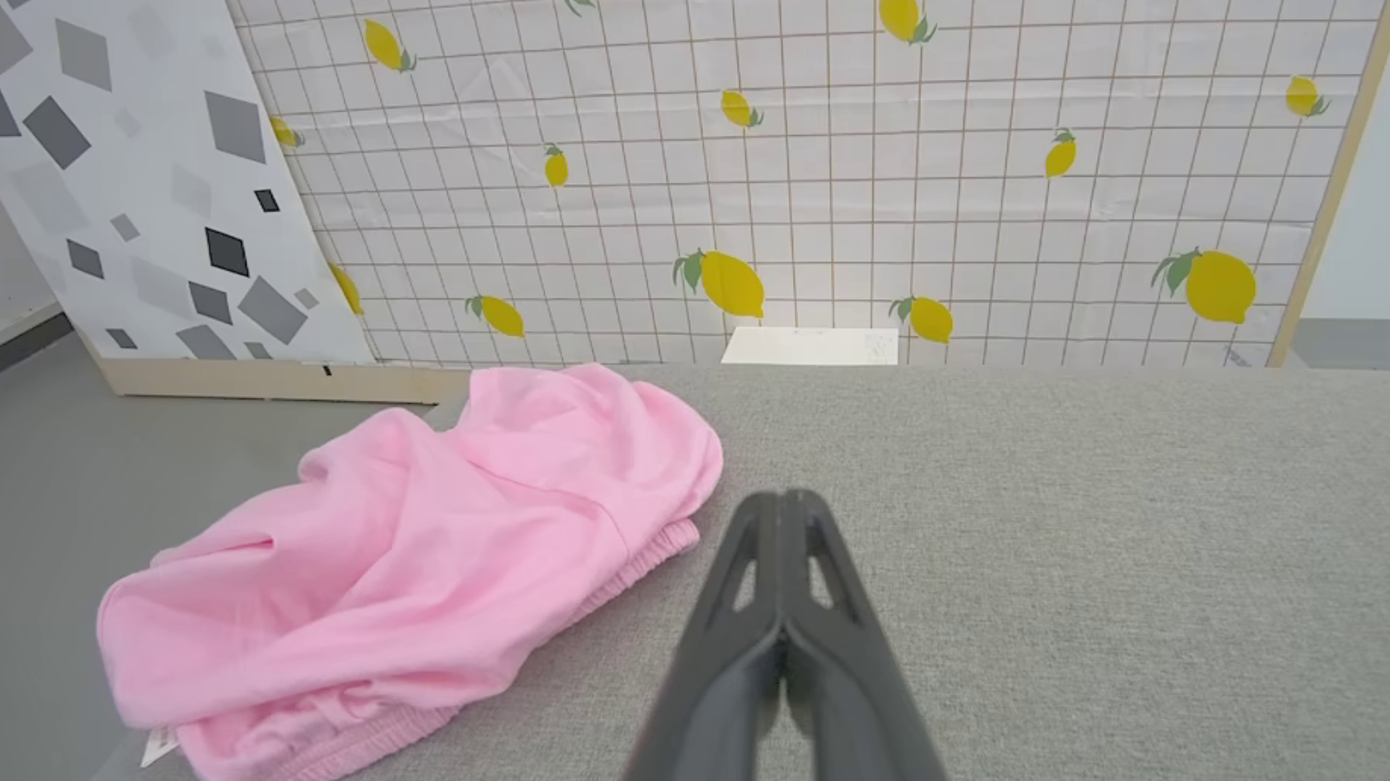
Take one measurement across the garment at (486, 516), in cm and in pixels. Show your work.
Actual size ≈ 24.0 cm
Opposite edges: (175, 727), (668, 394)
Size in pixels = √((668 - 175)² + (727 - 394)²) = 595 px
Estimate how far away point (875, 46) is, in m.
0.76
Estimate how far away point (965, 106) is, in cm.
77.7
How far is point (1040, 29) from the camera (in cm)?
72.6
